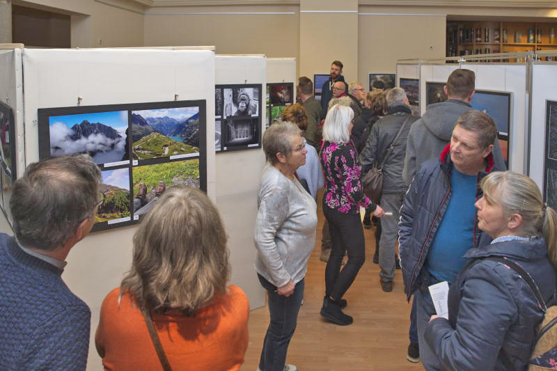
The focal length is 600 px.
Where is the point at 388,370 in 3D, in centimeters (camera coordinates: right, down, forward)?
(76, 128, 412)

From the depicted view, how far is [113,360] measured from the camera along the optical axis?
1789 millimetres

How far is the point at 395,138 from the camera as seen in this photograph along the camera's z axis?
542 centimetres

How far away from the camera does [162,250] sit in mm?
1713

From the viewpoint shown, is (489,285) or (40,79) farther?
(40,79)

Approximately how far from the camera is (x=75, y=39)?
460 inches

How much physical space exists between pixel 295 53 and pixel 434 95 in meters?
8.15

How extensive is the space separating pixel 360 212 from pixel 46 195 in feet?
11.0

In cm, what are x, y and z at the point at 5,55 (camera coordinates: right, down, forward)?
(-136, -65, 298)

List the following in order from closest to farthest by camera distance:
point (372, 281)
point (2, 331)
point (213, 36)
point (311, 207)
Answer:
point (2, 331)
point (311, 207)
point (372, 281)
point (213, 36)

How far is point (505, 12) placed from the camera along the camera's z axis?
13984mm

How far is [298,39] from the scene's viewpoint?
14.3m

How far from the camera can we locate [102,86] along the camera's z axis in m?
3.17

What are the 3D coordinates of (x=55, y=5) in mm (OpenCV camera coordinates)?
(-3824, -3090, 10234)

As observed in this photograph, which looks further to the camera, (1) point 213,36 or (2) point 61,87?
(1) point 213,36

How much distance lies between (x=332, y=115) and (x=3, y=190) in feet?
7.70

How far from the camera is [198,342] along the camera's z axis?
1756mm

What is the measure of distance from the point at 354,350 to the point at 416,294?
1483 mm

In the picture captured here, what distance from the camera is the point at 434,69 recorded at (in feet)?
22.2

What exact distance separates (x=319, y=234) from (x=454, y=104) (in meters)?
4.00

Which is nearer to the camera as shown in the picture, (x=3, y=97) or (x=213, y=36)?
(x=3, y=97)

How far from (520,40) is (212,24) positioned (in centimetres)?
789

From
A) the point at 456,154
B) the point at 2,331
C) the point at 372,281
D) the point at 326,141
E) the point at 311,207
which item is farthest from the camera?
the point at 372,281
